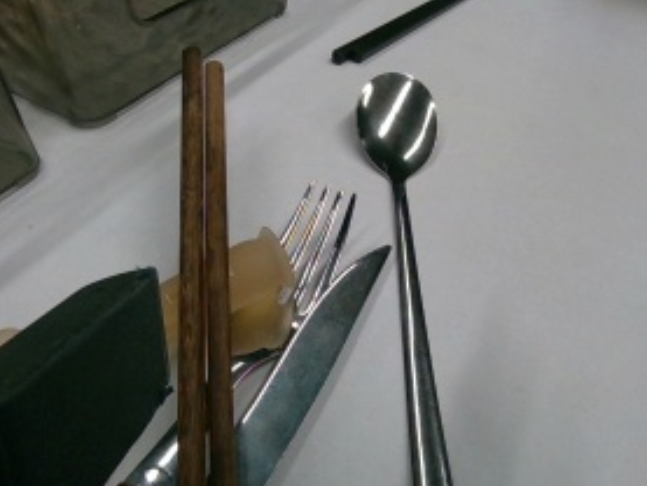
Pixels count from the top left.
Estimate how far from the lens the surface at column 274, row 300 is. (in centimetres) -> 15.2 cm.
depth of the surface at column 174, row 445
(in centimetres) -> 12.4 cm.
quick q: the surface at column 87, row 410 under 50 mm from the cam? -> Nope.
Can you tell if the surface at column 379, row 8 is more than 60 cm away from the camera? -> Nope.
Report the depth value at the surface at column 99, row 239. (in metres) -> 0.180 m.
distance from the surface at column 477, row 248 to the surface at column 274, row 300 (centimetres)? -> 8.1 cm.
